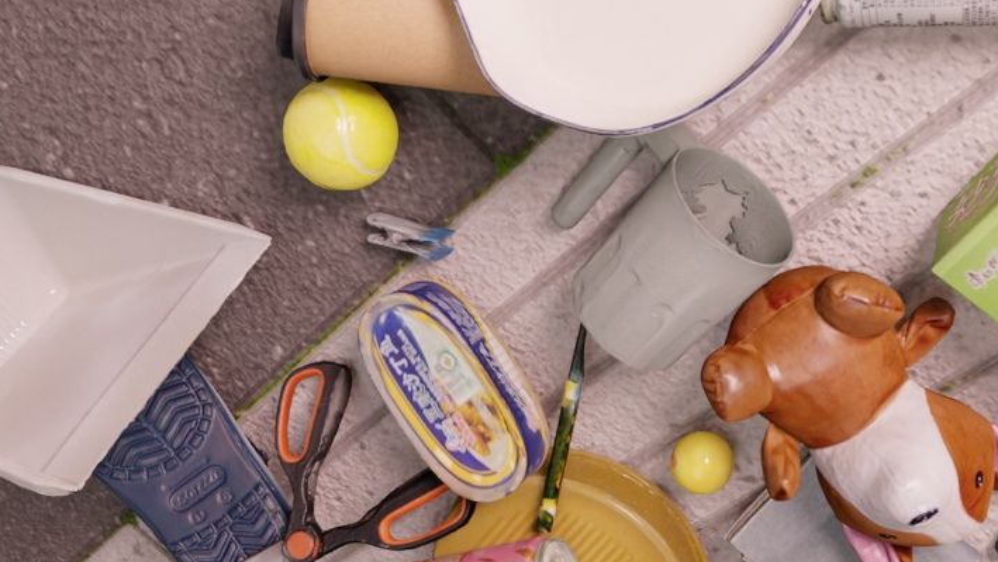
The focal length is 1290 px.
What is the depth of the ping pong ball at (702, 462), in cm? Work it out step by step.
Opposite edges: (670, 462), (734, 462)
Real span across the line of sight ≈ 4.1 cm
Span in the image = 734 - 670 = 64 px
Depth = focal length × real span / span in the image = 1290 × 4.1 / 64 = 82.6 cm
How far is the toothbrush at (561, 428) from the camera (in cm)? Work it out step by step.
Opposite edges: (585, 330), (543, 533)
Real span across the line of sight ≈ 13.0 cm
Span in the image = √((585 - 543)² + (533 - 330)²) = 207 px
Depth = focal length × real span / span in the image = 1290 × 13.0 / 207 = 81.0 cm
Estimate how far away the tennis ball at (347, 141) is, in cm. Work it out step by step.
Opposite edges: (282, 134), (398, 134)
Real span across the line of sight ≈ 6.8 cm
Span in the image = 398 - 282 = 116 px
Depth = focal length × real span / span in the image = 1290 × 6.8 / 116 = 75.6 cm
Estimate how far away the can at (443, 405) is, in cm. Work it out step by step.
Opposite edges: (386, 294), (519, 485)
Real span across the line of sight ≈ 14.7 cm
Span in the image = √((519 - 386)² + (485 - 294)²) = 233 px
Depth = focal length × real span / span in the image = 1290 × 14.7 / 233 = 81.4 cm
